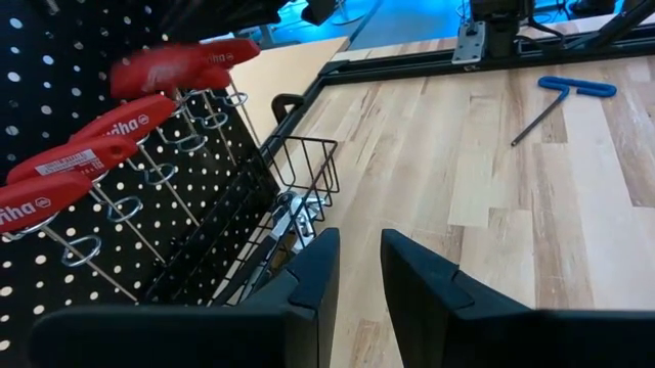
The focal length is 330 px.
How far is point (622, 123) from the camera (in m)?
0.427
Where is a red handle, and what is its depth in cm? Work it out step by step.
Position in the image: (35, 198)
Endpoints: (36, 178), (48, 215)
Apparent size = √((48 − 36)² + (215 − 178)²) = 39 px
Real size ≈ 2.3 cm
Distance from the camera = focal length × real size ÷ apparent size = 330 × 2.3 ÷ 39 = 19.5 cm
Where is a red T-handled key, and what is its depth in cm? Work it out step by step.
Position in the image: (158, 70)
Endpoints: (111, 77), (205, 65)
Apparent size = √((205 − 111)² + (77 − 65)²) = 95 px
Real size ≈ 7.8 cm
Distance from the camera = focal length × real size ÷ apparent size = 330 × 7.8 ÷ 95 = 27.1 cm
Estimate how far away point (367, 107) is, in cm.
64.6
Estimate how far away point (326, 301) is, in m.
0.068
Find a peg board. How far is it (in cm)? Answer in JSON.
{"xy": [64, 44], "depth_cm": 24.8}
